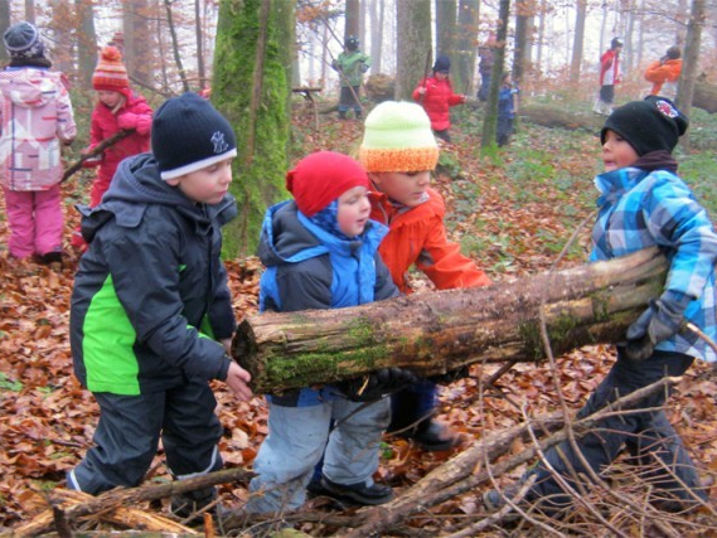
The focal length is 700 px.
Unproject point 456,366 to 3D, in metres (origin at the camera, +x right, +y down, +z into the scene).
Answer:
(0.43, 0.43, 3.06)

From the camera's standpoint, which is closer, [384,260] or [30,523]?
[30,523]

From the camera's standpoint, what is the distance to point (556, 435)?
2.95m

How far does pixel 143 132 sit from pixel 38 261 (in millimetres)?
1647

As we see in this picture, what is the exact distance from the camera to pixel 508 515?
280cm

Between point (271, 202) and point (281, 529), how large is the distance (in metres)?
4.45

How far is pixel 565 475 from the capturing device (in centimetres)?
333

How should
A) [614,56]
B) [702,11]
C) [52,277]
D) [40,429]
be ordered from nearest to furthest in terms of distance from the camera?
1. [40,429]
2. [52,277]
3. [702,11]
4. [614,56]

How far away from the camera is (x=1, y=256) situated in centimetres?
706

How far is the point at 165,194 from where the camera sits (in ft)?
9.55

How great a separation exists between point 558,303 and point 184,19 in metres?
23.2

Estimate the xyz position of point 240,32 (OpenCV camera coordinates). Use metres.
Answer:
(-1.15, -2.30, 6.82)

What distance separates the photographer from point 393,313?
2.97 metres

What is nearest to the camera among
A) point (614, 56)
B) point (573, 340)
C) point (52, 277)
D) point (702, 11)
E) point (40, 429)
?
point (573, 340)

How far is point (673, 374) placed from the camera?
3308mm

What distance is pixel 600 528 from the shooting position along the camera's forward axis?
269 cm

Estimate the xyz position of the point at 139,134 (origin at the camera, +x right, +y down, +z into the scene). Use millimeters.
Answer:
(-2207, -1358, 7081)

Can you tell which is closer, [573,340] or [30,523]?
[30,523]

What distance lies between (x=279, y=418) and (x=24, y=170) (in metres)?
4.83

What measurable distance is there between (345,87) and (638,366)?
47.8 feet

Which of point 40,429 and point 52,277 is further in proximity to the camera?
point 52,277

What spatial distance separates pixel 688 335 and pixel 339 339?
1.63m

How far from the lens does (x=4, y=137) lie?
22.3ft
